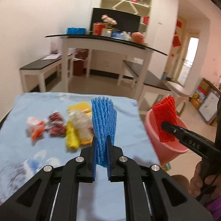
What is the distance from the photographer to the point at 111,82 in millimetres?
1780

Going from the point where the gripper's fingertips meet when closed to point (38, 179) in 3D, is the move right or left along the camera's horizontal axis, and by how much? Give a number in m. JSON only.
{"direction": "left", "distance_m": 0.033}

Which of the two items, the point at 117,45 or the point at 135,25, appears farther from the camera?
the point at 135,25

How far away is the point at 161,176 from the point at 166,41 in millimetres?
2160

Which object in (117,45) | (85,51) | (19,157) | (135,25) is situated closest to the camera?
(19,157)

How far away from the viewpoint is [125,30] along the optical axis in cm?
114.7

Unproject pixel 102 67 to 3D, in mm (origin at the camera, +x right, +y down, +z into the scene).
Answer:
(-146, -795, 1836)

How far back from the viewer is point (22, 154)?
0.18 m

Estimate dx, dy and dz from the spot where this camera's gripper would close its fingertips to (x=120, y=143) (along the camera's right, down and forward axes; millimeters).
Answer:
(42, 59, 161)

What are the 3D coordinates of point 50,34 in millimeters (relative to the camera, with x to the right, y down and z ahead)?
(-820, -1107, 1017)

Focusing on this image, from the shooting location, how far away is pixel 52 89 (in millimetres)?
1299

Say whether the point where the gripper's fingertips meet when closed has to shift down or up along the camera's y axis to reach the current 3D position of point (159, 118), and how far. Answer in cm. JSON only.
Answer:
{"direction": "up", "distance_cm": 2.1}

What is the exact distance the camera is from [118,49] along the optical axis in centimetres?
62.2

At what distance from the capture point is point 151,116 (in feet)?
1.31

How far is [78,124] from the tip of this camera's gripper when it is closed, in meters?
0.13

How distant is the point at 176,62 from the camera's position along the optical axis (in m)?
2.65

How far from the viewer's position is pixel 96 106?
13.8 cm

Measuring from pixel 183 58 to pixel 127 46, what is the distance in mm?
3108

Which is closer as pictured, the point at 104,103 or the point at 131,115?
the point at 104,103

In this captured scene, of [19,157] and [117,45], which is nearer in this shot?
[19,157]

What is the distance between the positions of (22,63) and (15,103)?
32.30 inches

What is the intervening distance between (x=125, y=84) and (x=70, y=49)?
1120 millimetres

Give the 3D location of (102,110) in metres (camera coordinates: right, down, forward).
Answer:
(-0.010, 0.000, 0.136)

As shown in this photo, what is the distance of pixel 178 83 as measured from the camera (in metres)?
2.71

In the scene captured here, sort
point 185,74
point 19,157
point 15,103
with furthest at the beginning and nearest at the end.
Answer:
point 185,74
point 15,103
point 19,157

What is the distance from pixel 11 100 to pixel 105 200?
113.6 cm

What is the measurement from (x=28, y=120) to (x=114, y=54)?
1.81 m
